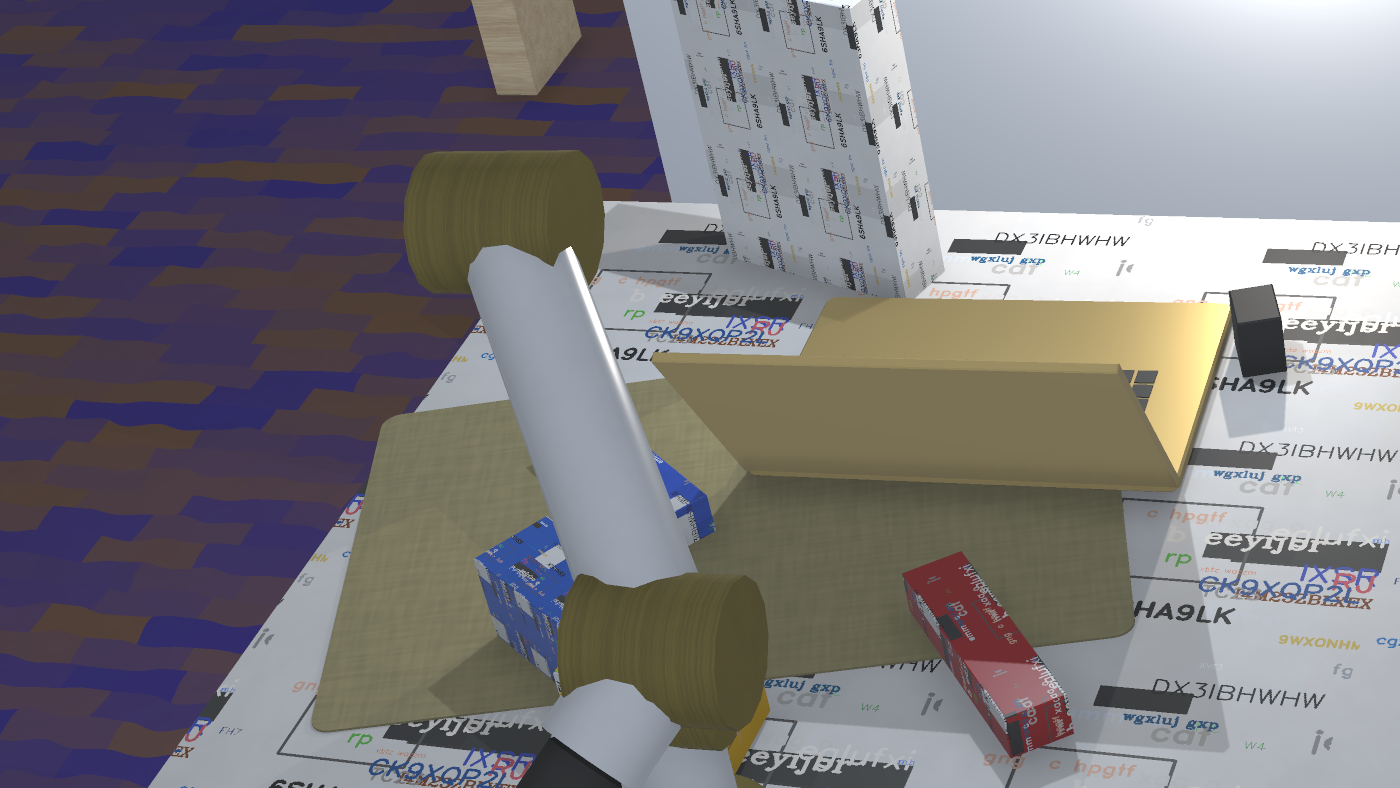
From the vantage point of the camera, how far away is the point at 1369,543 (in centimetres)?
213.7

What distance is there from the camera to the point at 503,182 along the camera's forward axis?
164.5cm

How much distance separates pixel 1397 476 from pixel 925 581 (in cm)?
36.5

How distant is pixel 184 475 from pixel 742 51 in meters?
1.40

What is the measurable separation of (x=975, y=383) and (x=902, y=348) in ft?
1.12

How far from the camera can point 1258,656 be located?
2062 millimetres

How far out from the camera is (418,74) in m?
4.38

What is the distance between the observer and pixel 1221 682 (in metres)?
2.05

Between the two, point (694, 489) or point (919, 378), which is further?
point (694, 489)

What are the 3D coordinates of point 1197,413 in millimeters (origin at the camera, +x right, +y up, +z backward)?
(384, -15, -2283)

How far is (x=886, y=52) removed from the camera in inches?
94.64

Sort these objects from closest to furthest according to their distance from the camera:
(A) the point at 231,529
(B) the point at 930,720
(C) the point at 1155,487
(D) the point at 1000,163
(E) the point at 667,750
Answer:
(E) the point at 667,750 → (B) the point at 930,720 → (C) the point at 1155,487 → (D) the point at 1000,163 → (A) the point at 231,529

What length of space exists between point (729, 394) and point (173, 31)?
8.798 feet

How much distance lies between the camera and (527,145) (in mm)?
4139

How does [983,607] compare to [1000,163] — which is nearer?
[983,607]

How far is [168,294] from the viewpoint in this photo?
400.2 centimetres

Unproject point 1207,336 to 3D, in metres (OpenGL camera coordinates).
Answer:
(0.405, 0.046, -2.362)
